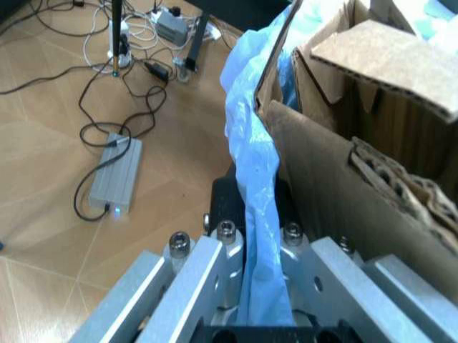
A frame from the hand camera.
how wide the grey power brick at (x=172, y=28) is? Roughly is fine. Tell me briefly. Best guess: 19 cm.
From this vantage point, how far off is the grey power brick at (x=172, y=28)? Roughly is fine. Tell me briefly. Roughly 142 cm from the viewpoint.
